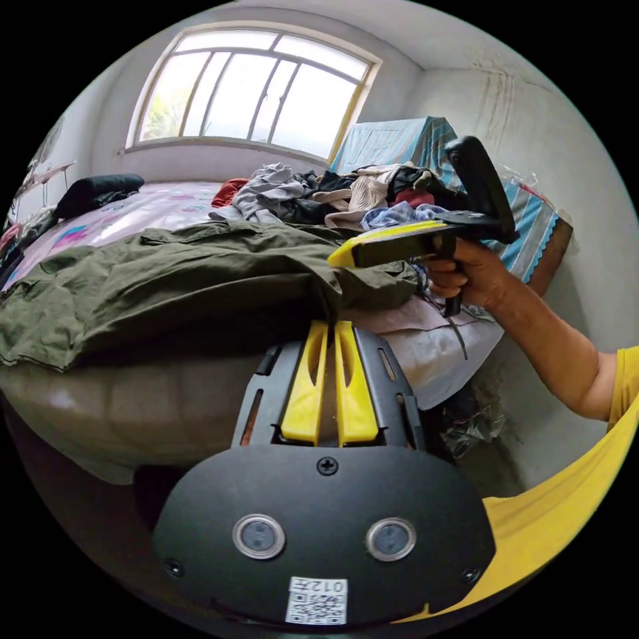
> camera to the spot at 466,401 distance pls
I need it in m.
0.880
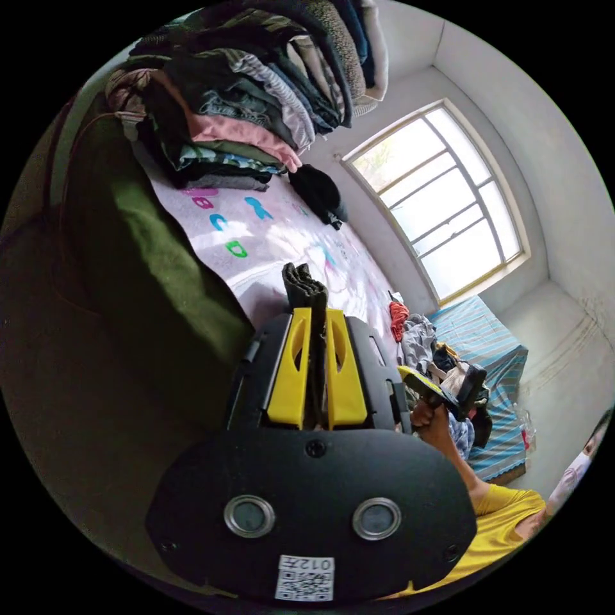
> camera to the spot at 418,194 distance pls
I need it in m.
1.858
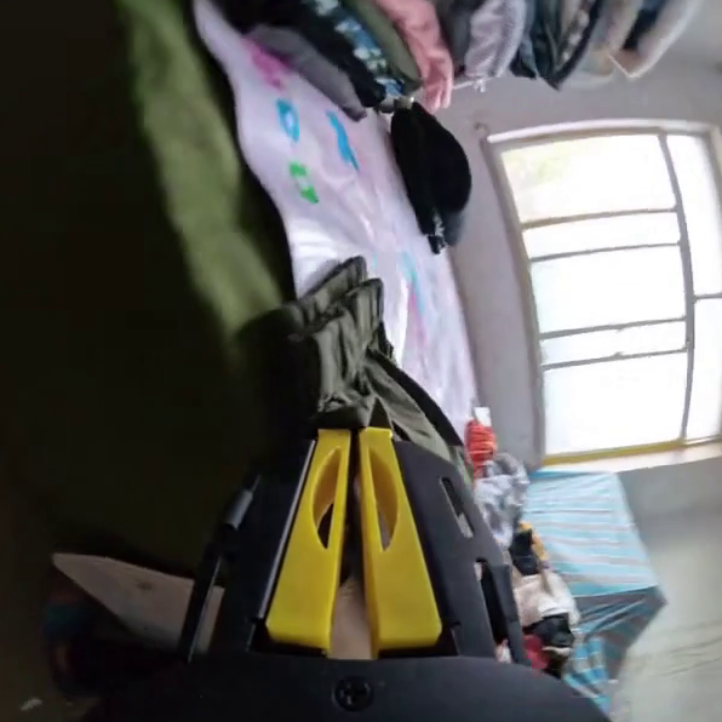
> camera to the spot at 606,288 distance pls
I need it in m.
2.215
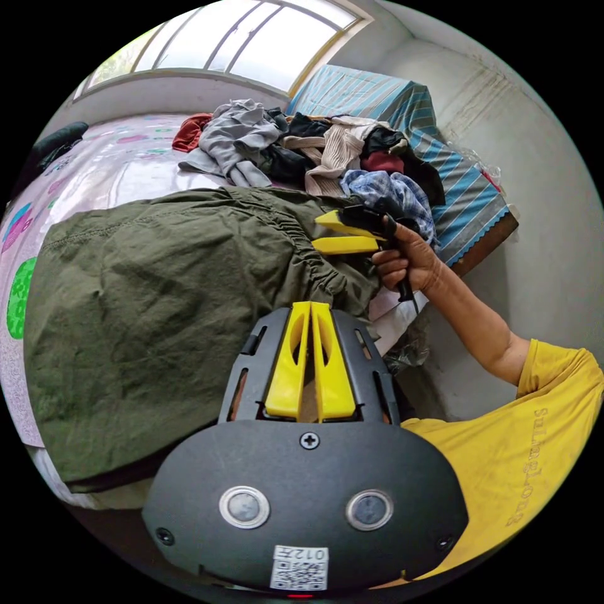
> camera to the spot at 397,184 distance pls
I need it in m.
0.503
